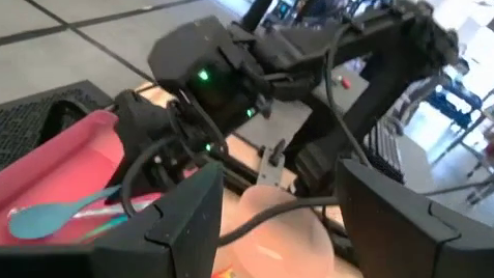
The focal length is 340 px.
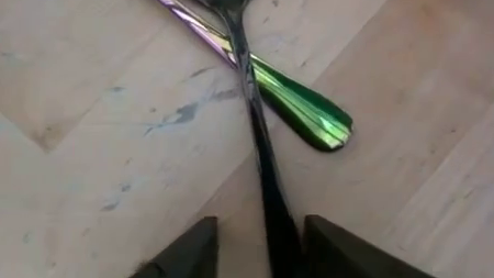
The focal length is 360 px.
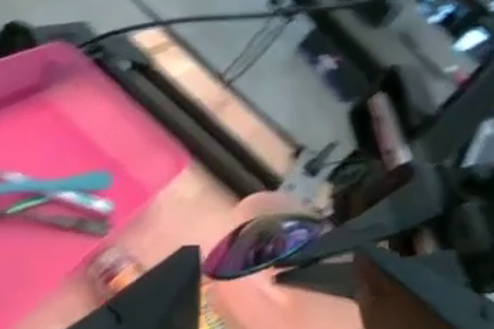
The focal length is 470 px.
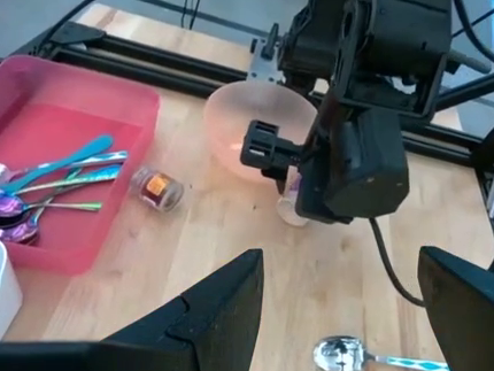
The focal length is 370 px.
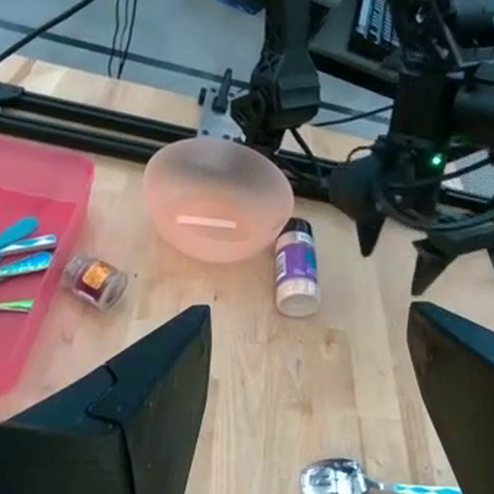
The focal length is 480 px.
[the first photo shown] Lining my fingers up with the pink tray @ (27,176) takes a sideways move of 0.264 meters left.
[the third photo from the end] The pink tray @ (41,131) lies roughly 0.419 meters from the fingertips.
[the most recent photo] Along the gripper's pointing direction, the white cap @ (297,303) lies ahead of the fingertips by 0.358 meters.
